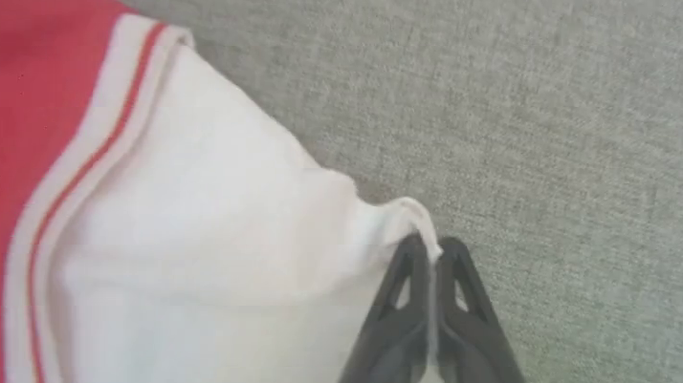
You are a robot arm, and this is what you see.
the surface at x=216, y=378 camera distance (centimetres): 11.2
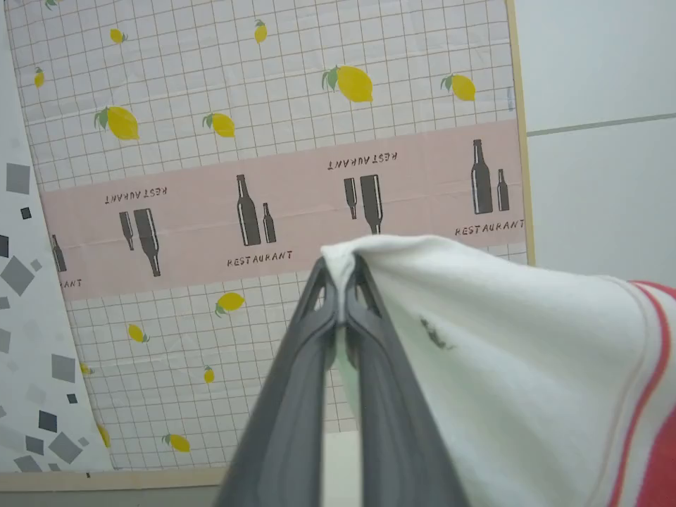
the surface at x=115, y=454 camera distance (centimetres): 100.9
